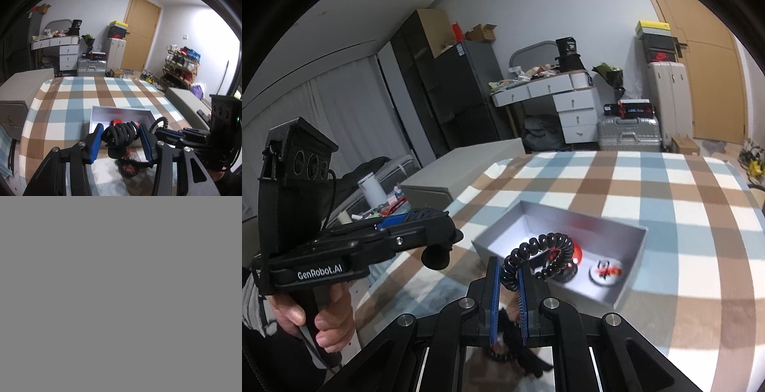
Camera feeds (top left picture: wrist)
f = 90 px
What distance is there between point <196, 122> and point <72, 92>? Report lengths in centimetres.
63.9
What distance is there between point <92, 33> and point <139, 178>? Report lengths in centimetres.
219.2
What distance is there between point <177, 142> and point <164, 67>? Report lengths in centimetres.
176.6
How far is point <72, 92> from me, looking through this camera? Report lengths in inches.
14.9
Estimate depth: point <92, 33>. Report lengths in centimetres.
147.6
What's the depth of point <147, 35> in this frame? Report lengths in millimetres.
1849
